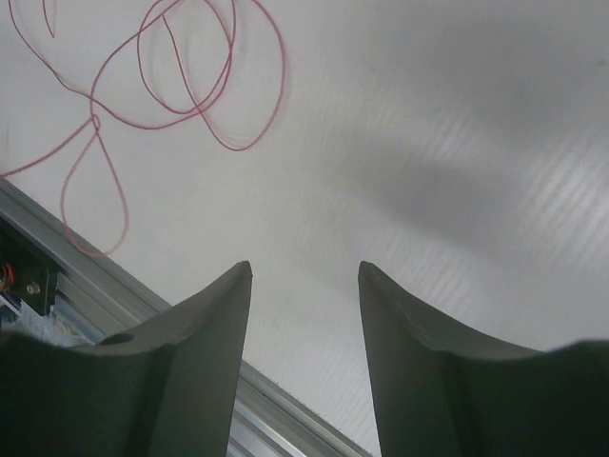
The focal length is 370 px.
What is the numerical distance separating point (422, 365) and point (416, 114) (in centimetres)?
15.3

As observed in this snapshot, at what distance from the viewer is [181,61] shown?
0.25m

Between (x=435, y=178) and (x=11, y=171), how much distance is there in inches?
16.40

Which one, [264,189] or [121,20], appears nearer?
[264,189]

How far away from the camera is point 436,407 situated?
62 millimetres

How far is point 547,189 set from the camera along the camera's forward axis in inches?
6.77

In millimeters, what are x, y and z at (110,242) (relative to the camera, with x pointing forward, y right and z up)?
(329, -174, -8)

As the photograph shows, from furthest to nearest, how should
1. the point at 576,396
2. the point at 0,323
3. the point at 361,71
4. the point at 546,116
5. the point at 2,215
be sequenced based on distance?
the point at 0,323
the point at 2,215
the point at 361,71
the point at 546,116
the point at 576,396

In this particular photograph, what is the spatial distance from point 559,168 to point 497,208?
3.2 centimetres

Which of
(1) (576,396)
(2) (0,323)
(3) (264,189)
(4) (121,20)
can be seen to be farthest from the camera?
(2) (0,323)

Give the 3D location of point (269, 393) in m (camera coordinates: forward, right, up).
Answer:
(0.282, -0.027, -0.122)

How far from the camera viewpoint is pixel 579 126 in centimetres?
16.2

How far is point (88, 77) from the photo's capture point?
0.30 metres

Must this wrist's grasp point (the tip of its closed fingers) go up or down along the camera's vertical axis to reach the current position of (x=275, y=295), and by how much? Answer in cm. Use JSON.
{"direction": "down", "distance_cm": 2.5}

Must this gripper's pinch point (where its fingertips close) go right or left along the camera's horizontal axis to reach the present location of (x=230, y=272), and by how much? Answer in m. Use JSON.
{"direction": "left", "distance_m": 0.025}

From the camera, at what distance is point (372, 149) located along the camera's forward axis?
0.20m

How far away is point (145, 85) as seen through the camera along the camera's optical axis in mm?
269

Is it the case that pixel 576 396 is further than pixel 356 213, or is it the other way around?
pixel 356 213

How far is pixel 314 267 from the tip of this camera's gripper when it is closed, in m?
0.09

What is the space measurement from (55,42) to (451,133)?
1.067 ft

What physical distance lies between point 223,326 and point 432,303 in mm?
144

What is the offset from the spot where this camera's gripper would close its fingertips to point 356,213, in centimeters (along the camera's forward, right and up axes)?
(6.8, 3.1, 2.9)

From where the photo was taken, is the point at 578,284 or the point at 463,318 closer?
the point at 578,284

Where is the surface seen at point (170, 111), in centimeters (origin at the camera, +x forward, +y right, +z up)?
(26.5, -9.7, 8.7)

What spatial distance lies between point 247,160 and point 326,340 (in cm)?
13.0

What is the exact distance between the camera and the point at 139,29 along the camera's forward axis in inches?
10.34

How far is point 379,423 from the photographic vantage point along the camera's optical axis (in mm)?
111
